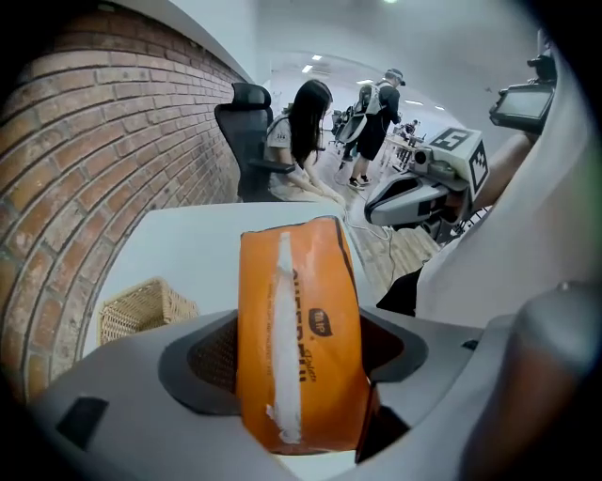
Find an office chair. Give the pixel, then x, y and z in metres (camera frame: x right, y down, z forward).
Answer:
[246, 131], at (-0.314, -0.656, 0.697)

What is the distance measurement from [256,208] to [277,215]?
6.5cm

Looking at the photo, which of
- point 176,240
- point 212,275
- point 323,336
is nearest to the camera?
point 323,336

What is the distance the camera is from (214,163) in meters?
0.872

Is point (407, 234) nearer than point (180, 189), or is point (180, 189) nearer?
point (180, 189)

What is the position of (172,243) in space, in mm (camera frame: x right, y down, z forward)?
(-289, 6, 260)

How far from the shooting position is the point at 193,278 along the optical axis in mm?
218

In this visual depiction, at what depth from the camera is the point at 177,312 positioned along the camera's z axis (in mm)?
122

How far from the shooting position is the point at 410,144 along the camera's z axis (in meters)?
2.868

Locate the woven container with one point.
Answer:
(141, 308)

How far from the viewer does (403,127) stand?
9.607 ft

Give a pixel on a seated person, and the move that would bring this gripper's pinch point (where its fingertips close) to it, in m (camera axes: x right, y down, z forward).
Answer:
(301, 141), offset (0.003, -0.614, 0.588)

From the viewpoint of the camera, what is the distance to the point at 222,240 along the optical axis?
279mm

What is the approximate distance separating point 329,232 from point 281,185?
34.21 inches

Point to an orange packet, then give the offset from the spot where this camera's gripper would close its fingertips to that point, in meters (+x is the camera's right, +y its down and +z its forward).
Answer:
[306, 282], offset (-0.004, -0.030, -0.031)

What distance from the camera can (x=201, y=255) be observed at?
252mm

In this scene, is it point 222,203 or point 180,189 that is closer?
point 180,189

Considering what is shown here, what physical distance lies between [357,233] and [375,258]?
347 mm

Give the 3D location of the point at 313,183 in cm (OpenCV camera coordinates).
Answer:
(9.6, -39.3, 92.1)

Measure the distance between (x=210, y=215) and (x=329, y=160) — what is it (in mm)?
3456

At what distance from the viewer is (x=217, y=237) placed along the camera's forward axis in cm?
28.4
